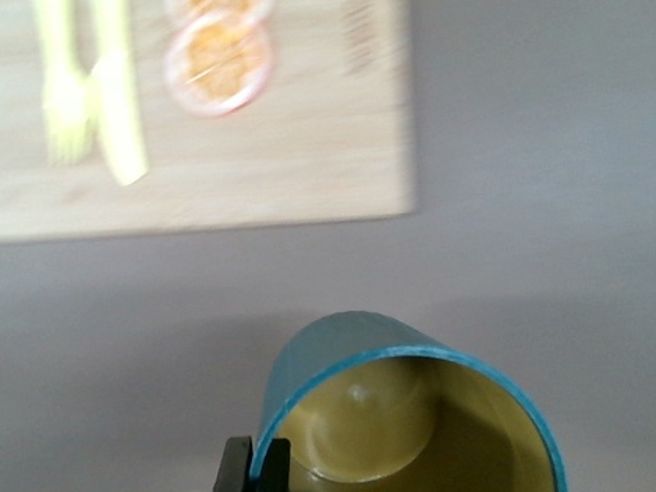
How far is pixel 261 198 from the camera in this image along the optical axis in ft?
1.11

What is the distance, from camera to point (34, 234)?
1.150ft

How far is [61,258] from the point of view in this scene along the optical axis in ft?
1.16

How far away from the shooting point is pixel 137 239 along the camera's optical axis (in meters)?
0.35

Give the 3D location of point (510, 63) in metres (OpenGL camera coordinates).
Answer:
(0.112, 0.112, -0.344)

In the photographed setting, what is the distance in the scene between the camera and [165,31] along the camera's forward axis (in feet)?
1.09

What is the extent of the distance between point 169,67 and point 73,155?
0.280 ft

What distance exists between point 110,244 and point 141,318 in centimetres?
5.3

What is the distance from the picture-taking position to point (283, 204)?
33.8 cm

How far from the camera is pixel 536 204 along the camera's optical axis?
344 millimetres

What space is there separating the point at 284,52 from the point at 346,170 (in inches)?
3.21

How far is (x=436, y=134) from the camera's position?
0.35m

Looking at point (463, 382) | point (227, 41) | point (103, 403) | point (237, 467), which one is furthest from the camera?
point (103, 403)

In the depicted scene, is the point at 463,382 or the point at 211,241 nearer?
the point at 463,382

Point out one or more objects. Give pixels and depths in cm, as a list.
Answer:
- cup (417, 442): 22.4 cm
- bamboo cutting board (149, 89): 33.8 cm

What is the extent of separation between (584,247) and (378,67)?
6.64 inches

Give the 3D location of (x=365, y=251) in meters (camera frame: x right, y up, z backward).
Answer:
(0.024, -0.004, -0.349)

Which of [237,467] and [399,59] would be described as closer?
[237,467]
